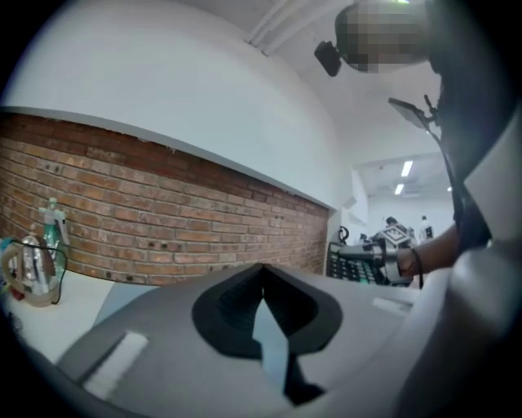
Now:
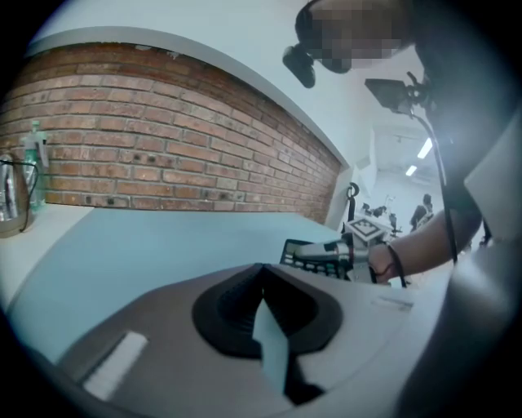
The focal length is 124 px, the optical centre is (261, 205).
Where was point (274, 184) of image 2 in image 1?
[268, 248]
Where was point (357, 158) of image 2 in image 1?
[343, 202]
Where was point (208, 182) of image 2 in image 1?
[212, 259]
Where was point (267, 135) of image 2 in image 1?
[258, 208]
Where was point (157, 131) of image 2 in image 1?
[167, 223]
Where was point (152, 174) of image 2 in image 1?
[165, 257]
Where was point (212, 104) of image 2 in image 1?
[210, 193]
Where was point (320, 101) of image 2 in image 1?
[299, 168]
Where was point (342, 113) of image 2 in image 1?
[321, 167]
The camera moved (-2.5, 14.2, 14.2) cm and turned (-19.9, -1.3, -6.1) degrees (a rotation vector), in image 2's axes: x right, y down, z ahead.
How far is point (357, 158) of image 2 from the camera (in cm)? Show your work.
Same point in image 1: (343, 202)
Lens distortion: too large to triangulate
Estimated depth ≈ 129.2 cm
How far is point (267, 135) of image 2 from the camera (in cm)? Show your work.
Same point in image 1: (258, 208)
Lens distortion: too large to triangulate
Estimated depth ≈ 65.5 cm
